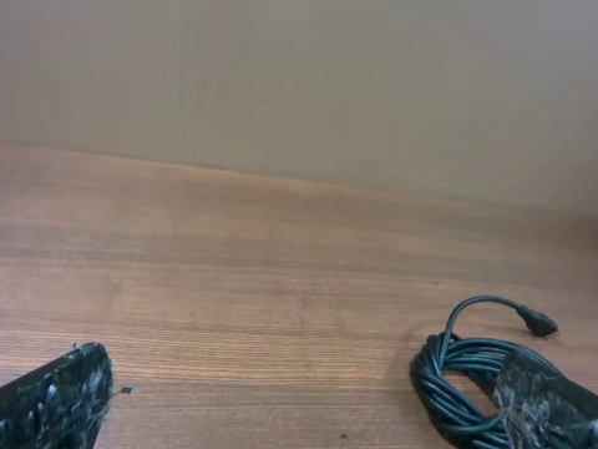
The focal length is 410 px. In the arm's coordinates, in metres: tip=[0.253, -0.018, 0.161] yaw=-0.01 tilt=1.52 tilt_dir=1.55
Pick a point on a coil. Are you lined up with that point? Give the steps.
Coil: at (459, 376)
Where the gripper would land if it went straight down: below the picture
Offset right in the picture ≈ 0.160 m
Offset up in the picture ≈ 0.169 m
Picture right, in the arm's axes = (cos(yaw), sin(yaw)) = (cos(-0.01), sin(-0.01)) = (1.000, -0.010)
Picture up, in the arm's axes = (-sin(yaw), cos(yaw)) = (0.010, 1.000)
Move = offset right × picture right + offset up × picture up = 0.160 × (1.000, -0.010) + 0.169 × (0.010, 1.000) = (0.162, 0.167) m
Target = tip + move = (0.253, -0.018) + (0.162, 0.167) = (0.415, 0.149) m
Length of the move = √(0.162² + 0.167²) = 0.233 m
Lined up (within 0.02 m)? 0.233 ≥ 0.02, so no
